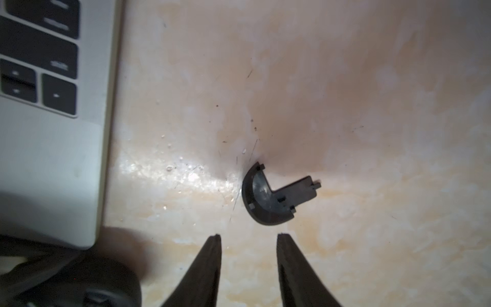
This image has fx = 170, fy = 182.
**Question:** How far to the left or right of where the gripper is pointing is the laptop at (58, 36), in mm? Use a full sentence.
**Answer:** Taken left-right from the claw, the laptop at (58, 36) is located 93 mm left.

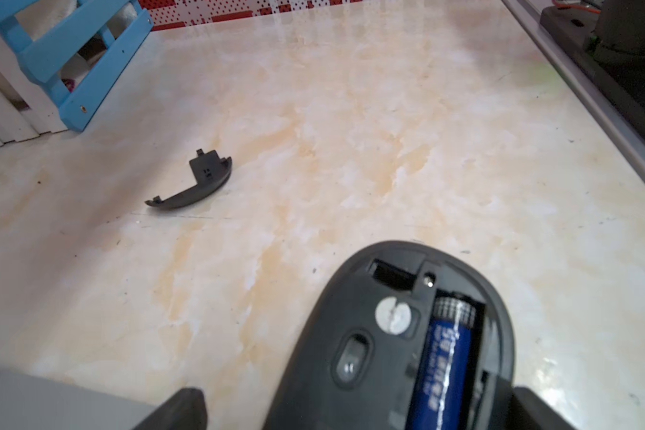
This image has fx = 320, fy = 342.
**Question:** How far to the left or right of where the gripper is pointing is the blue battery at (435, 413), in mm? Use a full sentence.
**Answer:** Taken left-right from the claw, the blue battery at (435, 413) is located 21 mm right.

